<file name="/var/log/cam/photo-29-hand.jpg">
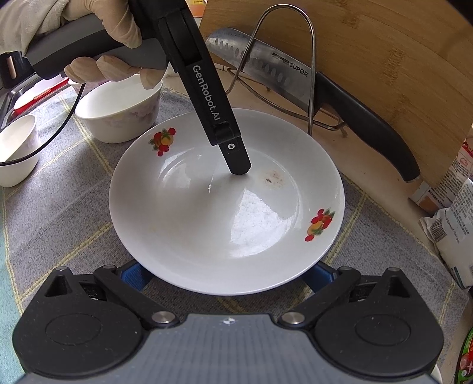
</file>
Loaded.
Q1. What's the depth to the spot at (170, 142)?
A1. 18.2 cm

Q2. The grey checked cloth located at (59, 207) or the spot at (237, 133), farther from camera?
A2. The grey checked cloth located at (59, 207)

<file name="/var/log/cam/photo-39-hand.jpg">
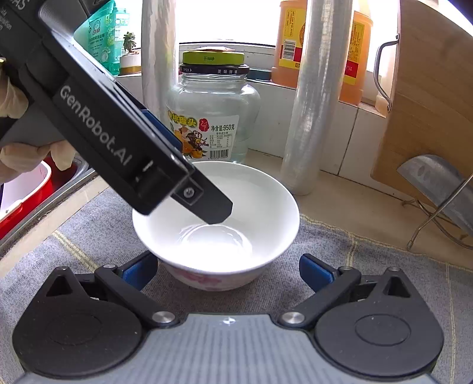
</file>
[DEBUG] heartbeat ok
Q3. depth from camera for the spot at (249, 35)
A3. 35.4 cm

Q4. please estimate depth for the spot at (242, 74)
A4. 21.3 cm

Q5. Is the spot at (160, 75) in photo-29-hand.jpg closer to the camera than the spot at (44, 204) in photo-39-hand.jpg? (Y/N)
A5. Y

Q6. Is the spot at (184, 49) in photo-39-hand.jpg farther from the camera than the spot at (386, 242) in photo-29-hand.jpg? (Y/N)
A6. Y

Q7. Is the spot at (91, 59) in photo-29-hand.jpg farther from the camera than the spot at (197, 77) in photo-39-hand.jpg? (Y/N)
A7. N

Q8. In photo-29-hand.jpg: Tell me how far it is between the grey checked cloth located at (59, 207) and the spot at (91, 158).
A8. 6.9 cm

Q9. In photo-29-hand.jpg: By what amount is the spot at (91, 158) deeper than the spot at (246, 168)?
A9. 4.2 cm

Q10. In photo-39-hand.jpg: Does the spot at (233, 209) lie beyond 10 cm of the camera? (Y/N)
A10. Y

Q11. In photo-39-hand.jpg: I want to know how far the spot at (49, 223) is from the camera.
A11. 18.5 cm

